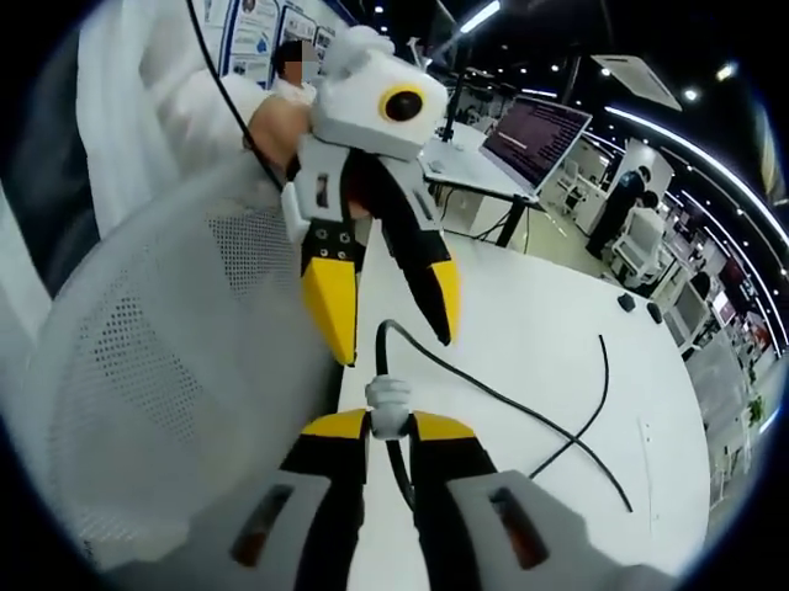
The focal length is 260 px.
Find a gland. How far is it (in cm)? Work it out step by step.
Pixel: (388, 399)
Endpoints: (369, 408), (409, 406)
Size in the image = √((409 − 369)² + (408 − 406)²) = 40 px
Real size ≈ 1.9 cm
Distance = focal length × real size / size in the image = 260 × 1.9 / 40 = 12.3 cm
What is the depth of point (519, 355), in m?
0.370
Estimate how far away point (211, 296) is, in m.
0.158
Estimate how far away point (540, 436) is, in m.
0.277
